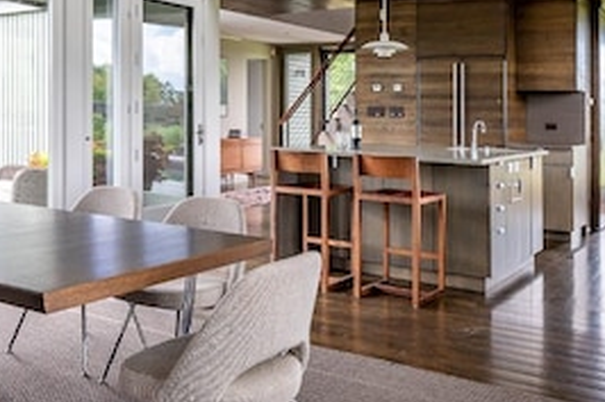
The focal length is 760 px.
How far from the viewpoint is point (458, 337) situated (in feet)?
14.0

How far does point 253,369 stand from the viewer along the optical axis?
88.4 inches

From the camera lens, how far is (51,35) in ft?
20.5

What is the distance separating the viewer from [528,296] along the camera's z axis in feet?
17.2

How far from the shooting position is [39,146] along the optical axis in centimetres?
628

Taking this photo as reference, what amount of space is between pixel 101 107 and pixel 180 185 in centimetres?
128

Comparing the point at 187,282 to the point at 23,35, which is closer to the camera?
the point at 187,282

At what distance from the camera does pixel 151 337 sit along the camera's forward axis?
4104mm

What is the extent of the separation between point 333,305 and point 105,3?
3.70 metres

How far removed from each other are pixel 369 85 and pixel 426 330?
159 inches

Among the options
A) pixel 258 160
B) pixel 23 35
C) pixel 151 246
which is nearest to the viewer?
pixel 151 246

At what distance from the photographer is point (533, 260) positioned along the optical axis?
250 inches

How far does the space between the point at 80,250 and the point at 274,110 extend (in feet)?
37.9

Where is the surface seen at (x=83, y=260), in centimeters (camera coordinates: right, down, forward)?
(-67, 18, 231)

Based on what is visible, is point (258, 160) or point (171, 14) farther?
point (258, 160)

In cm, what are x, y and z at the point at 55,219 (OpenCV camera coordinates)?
(-104, 7, 317)

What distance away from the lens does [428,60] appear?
25.2ft

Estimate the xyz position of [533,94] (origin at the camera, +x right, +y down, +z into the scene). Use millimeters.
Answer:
(2329, -1099, 7771)

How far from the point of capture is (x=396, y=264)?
560cm

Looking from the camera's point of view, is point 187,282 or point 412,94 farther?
point 412,94

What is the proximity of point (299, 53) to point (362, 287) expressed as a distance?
9.12m

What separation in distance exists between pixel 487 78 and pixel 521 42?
600 mm

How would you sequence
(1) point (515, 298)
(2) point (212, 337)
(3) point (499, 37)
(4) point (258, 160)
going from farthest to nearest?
(4) point (258, 160) > (3) point (499, 37) > (1) point (515, 298) > (2) point (212, 337)
